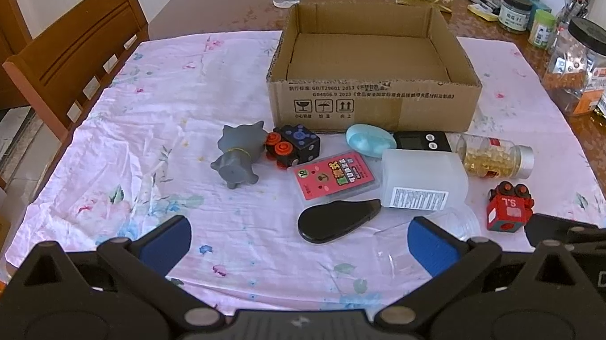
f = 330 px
Input: Give an estimate of the overall length of the black flat case at <338, 220>. Measure in centimeters. Tell me briefly.
Output: It's about 8.5 cm long.
Input: nearer the camera? the teal oval case at <368, 140> or the black flat case at <338, 220>
Tell me briefly.
Output: Looks like the black flat case.
Input: What is the Euclidean distance between the black flat case at <338, 220> and the open empty cardboard box at <376, 105> in centimeters? Tell me briefly.
Output: Somewhere around 14.2 cm.
Input: What is the longest measurement of the red card pack at <334, 176> in centimeters? Tell me briefly.
Output: I'd guess 7.8 cm.
